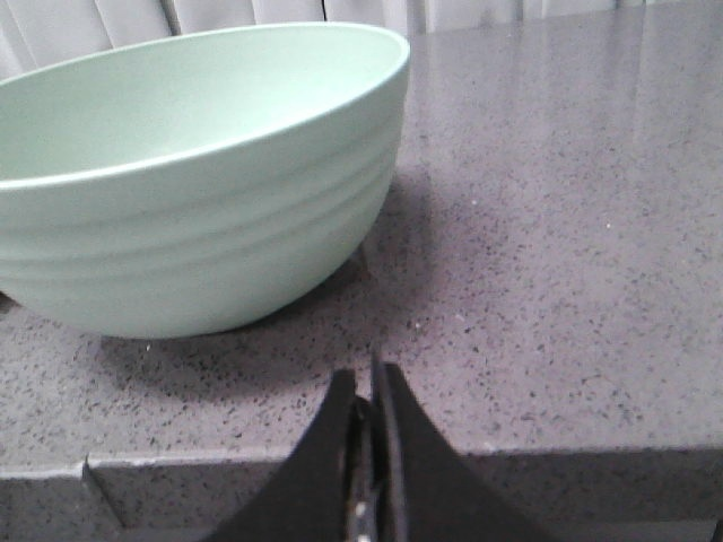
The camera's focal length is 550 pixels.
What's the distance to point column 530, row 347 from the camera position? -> The camera is 8.2 inches from point column 530, row 347.
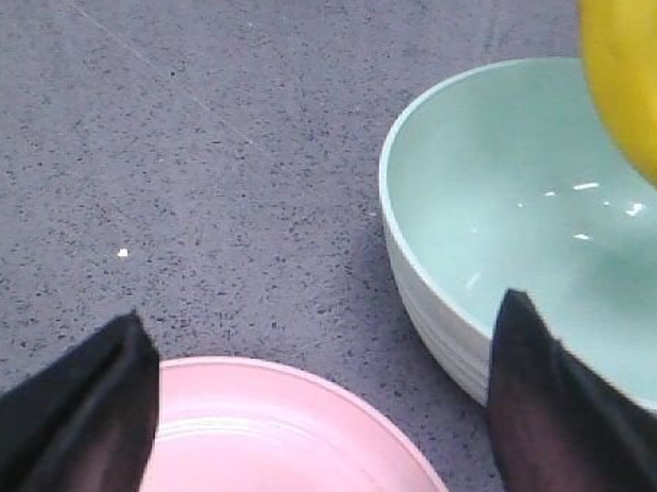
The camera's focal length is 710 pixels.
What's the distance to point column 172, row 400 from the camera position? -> The camera is 11.6 inches from point column 172, row 400.
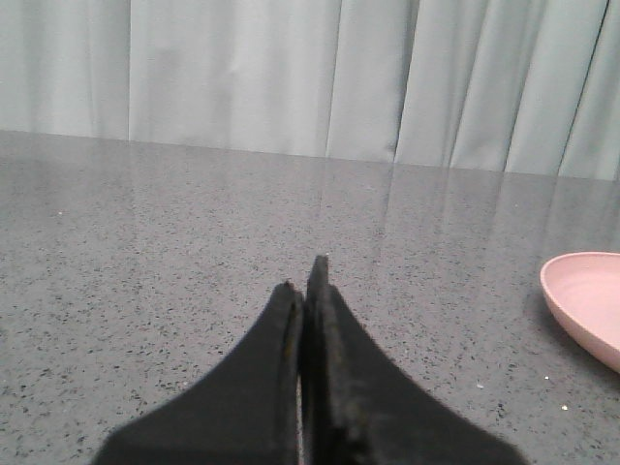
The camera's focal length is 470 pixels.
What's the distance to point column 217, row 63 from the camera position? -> The camera is 28.6 inches from point column 217, row 63.
